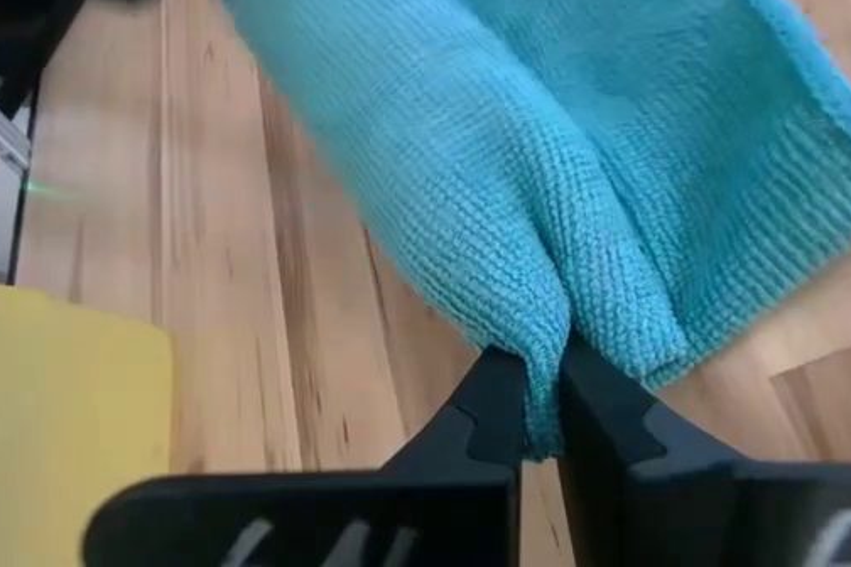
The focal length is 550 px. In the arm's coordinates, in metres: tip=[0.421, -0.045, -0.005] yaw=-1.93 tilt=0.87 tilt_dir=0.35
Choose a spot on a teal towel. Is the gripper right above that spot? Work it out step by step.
Teal towel: pixel (566, 304)
Spot straight below the gripper: (562, 361)
Offset right in the picture: about 0.009 m
Offset up in the picture: about 0.009 m
Picture right, in the arm's axes = (cos(yaw), sin(yaw)) = (cos(-1.93), sin(-1.93)) = (-0.352, -0.936)
Picture up, in the arm's axes = (-sin(yaw), cos(yaw)) = (0.936, -0.352)
Move = offset right * picture right + offset up * picture up = 0.009 * (-0.352, -0.936) + 0.009 * (0.936, -0.352) = (0.005, -0.012) m
Target = tip + move = (0.421, -0.045) + (0.005, -0.012) = (0.426, -0.057) m
Distance to move = sqrt(0.005^2 + (-0.012)^2) = 0.013 m
Lined up (within 0.02 m)? 0.013 < 0.02, so yes
